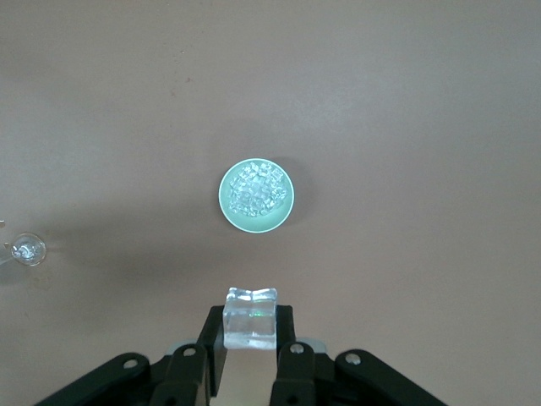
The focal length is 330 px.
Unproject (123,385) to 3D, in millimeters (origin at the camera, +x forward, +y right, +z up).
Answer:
(100, -46, -56)

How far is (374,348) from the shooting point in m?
0.690

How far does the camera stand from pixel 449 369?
0.696 metres

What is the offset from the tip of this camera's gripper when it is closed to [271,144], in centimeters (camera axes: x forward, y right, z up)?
(45.5, 1.0, 17.3)

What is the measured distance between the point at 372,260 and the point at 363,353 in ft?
1.885

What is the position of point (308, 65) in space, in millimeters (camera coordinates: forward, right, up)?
(593, 65, 252)

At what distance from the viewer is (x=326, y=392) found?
10.6 cm

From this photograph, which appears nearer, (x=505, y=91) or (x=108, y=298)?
(x=505, y=91)

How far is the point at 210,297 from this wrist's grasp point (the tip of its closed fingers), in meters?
0.541

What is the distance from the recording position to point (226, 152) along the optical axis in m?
0.623

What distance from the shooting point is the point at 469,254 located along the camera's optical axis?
64.9 centimetres

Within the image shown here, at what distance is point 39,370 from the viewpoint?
71.2 centimetres

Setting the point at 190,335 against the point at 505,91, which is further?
the point at 190,335

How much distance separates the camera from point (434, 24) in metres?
0.577

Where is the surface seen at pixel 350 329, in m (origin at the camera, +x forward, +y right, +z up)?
(0.682, 0.163, -0.262)

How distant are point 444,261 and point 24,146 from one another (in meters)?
0.857

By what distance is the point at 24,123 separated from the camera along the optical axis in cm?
61.9

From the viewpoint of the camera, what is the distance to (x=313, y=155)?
621mm

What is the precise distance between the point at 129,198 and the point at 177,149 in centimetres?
13.7

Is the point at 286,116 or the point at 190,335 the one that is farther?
the point at 190,335

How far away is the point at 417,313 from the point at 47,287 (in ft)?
2.531

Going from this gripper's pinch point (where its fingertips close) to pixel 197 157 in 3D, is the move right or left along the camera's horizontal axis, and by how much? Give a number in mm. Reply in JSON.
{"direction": "left", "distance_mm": 133}

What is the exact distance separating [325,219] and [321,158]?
4.66 inches

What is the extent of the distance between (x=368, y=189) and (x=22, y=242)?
703mm

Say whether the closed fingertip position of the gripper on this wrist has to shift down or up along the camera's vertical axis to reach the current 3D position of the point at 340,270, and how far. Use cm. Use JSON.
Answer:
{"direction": "down", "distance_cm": 7.3}
